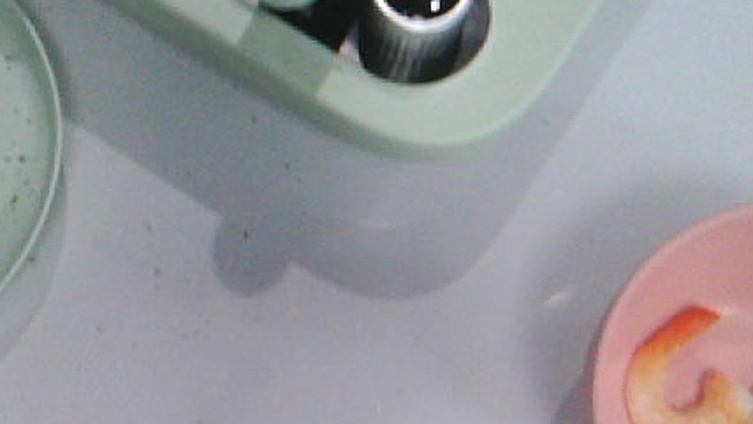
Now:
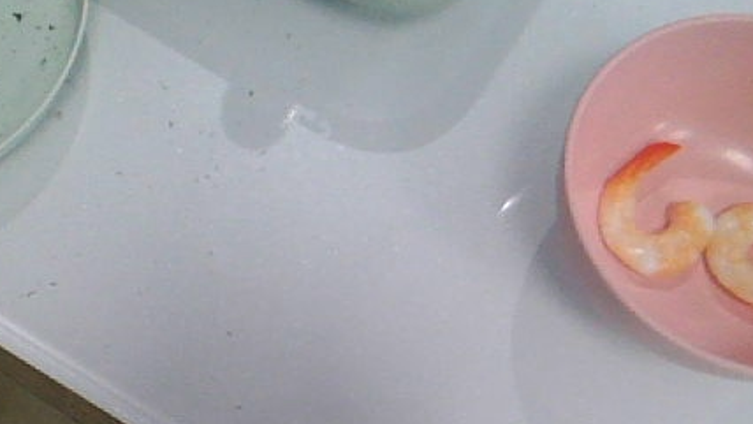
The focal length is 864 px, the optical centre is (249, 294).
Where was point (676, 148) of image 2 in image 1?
[716, 318]
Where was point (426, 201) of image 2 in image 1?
[436, 360]
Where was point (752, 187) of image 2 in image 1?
out of view
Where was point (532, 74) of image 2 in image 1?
[557, 208]
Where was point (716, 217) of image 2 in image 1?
out of view
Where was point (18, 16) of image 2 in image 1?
out of view
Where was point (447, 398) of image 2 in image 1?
out of view
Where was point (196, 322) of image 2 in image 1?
out of view
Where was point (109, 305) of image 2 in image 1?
out of view
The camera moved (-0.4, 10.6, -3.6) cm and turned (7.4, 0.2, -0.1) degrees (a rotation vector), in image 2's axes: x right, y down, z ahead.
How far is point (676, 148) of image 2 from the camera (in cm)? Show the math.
Same point in image 1: (716, 318)
Lens distortion: small
Without the rotation = (716, 318) rotated by (-7.4, -0.2, 0.1) degrees = (718, 431)
Parallax in y = 431 − 148 = 283 px
Pixels from centre = 431 − 294 = 137 px
Depth = (focal length × move down − pixels from centre × move ahead) ÷ parallax = (864 × 10.6 − 137 × (-3.6)) ÷ 283 = (9158.4 − (-493.2)) ÷ 283 = 9651.6 ÷ 283 = 34.1 cm
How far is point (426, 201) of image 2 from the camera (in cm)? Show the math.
Same point in image 1: (436, 360)
Lens distortion: small
Without the rotation = (436, 360) rotated by (-7.4, -0.2, 0.1) degrees = (436, 474)
Parallax in y = 474 − 201 = 273 px
Pixels from centre = 474 − 294 = 180 px
Depth = (focal length × move down − pixels from centre × move ahead) ÷ parallax = (864 × 10.6 − 180 × (-3.6)) ÷ 273 = (9158.4 − (-648)) ÷ 273 = 9806.4 ÷ 273 = 35.9 cm
